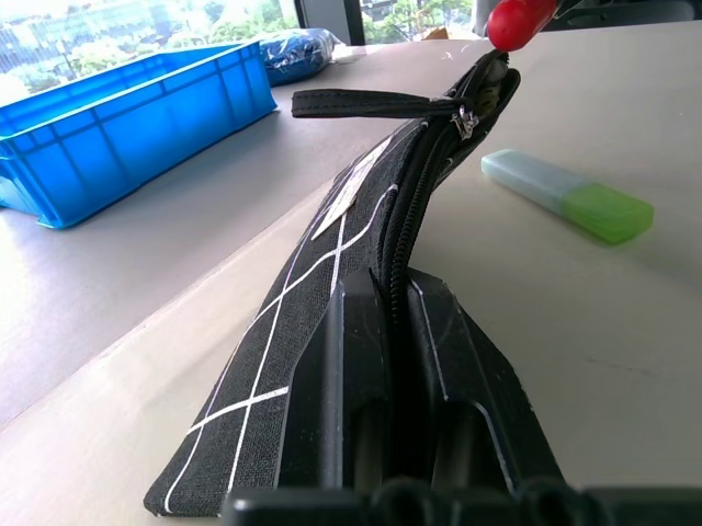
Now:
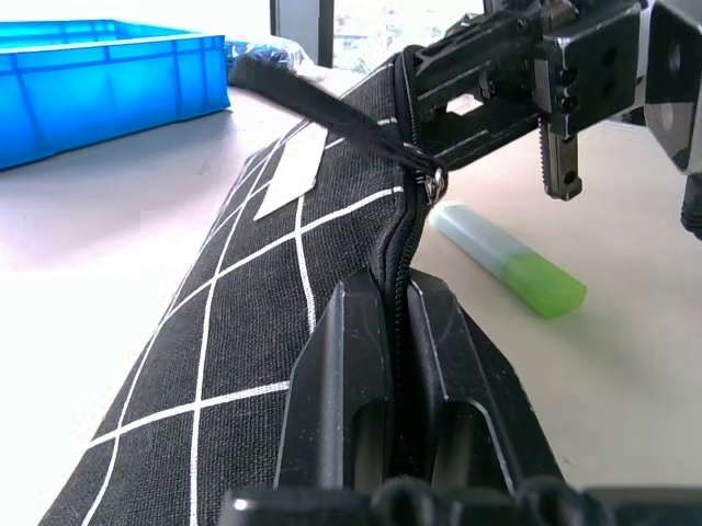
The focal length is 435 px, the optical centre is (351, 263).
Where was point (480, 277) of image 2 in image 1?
[541, 217]
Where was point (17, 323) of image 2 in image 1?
[145, 329]
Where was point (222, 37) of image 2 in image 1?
[256, 44]
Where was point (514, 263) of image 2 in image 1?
[573, 196]
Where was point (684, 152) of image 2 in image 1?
out of view
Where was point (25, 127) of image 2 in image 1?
[112, 169]
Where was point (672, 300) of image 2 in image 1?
out of view
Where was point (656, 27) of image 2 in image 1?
out of view
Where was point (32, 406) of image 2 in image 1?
[172, 389]
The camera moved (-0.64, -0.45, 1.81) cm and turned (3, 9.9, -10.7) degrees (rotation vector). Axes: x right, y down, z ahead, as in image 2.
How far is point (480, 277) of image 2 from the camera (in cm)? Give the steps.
Match in image 1: (541, 217)
Lens distortion: small
With the camera's turn undone = (541, 217) rotated by (-3, -9.9, 10.7) degrees = (460, 269)
Parallax in x = 460 − 480 = -20 px
Pixels from centre = 460 − 351 = 109 px
Depth = (focal length × move right − pixels from centre × move ahead) / parallax = (435 × (-0.64) − 109 × 1.81) / (-20) = (-278.4 − 197.29) / (-20) = -475.69 / (-20) = 23.8 cm
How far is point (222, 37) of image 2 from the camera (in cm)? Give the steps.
Match in image 1: (256, 44)
Lens distortion: small
With the camera's turn undone = (256, 44) rotated by (-3, -9.9, 10.7) degrees = (220, 42)
Parallax in y = 42 − 37 = 5 px, too small to triangulate
Depth by eye ≈ 47.7 cm
